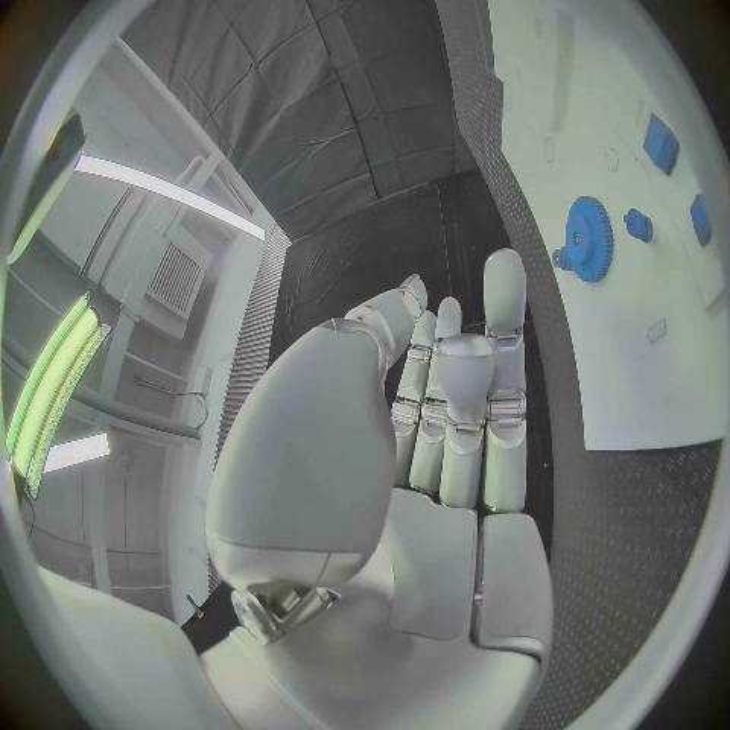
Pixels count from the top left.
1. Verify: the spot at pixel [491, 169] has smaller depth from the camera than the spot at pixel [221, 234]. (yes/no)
Yes.
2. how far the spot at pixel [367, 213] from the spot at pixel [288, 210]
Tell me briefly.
The distance is about 602 mm.
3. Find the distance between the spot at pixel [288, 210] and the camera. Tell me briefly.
1270 mm.
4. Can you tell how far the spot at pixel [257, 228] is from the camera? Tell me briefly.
Maybe 1743 mm.
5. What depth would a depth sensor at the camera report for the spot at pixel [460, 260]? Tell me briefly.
Depth: 793 mm.
